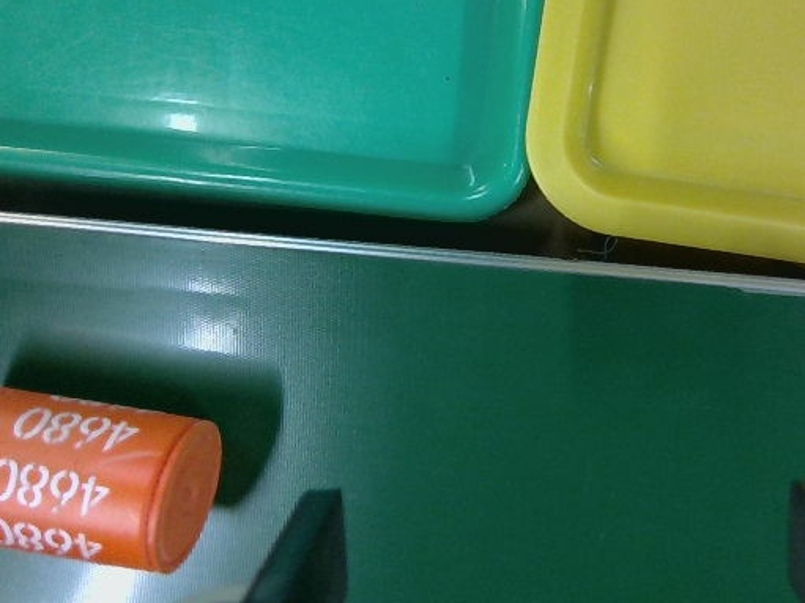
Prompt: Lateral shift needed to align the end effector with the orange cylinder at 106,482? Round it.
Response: Left: 12 cm

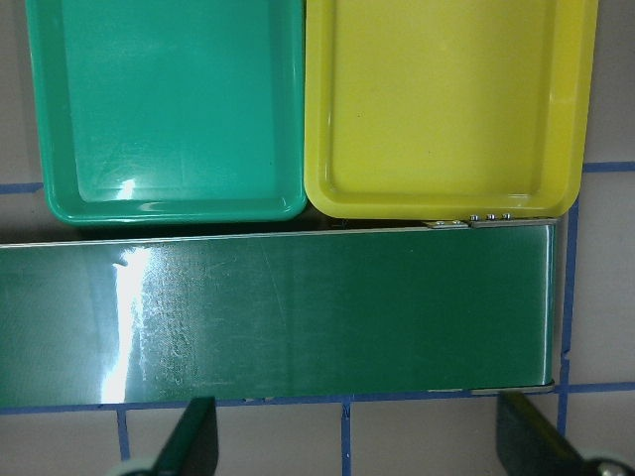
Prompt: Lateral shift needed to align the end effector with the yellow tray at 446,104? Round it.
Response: Right: 11 cm

